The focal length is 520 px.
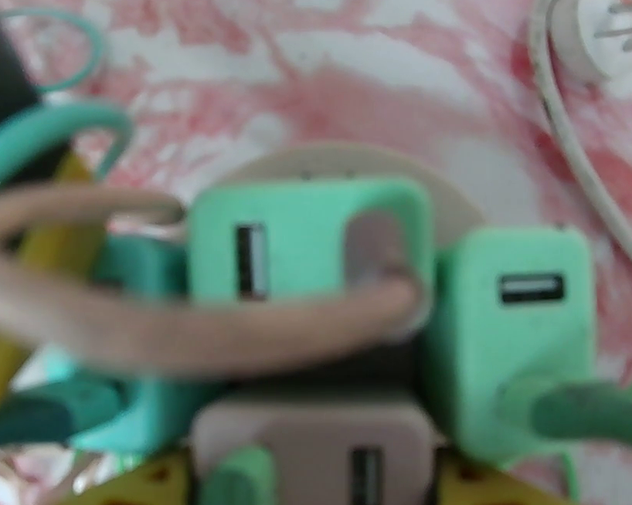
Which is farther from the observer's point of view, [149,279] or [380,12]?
[380,12]

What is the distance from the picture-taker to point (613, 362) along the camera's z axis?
0.498 feet

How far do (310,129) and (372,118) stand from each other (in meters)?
0.021

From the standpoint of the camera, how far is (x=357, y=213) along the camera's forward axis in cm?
8.4

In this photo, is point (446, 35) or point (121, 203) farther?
point (446, 35)

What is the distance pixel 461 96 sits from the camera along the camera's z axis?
0.168 meters

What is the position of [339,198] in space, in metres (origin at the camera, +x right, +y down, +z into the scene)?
(0.004, -0.009, 0.084)

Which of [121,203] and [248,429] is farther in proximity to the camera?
[248,429]

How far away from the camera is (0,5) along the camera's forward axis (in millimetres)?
184

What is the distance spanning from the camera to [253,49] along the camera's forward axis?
0.173 m

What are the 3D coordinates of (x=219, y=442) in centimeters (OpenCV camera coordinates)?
(-1.6, 3.1, 7.8)

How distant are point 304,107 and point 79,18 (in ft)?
0.346

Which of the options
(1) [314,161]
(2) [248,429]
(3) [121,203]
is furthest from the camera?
(1) [314,161]

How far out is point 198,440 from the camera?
0.078m

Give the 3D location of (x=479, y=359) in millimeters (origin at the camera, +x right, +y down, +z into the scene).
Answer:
(26, 17, 80)

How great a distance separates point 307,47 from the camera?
0.566 ft

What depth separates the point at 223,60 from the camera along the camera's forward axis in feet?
0.567

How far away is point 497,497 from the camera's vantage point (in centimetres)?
7.0

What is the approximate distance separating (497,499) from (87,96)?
0.595 ft

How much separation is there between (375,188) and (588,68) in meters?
0.130

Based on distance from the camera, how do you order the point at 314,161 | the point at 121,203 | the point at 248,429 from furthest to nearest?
the point at 314,161 > the point at 248,429 > the point at 121,203

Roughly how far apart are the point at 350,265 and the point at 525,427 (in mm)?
38

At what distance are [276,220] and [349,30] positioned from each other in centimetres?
11.7
